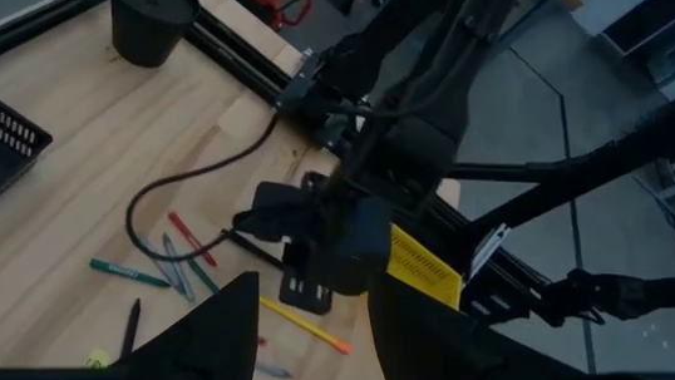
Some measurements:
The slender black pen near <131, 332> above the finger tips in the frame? no
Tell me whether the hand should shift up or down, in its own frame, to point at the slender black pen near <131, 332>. down
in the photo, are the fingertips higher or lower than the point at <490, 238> lower
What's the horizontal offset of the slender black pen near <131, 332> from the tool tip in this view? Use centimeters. 16.8cm left
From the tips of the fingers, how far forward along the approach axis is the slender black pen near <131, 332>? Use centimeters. 25.8cm
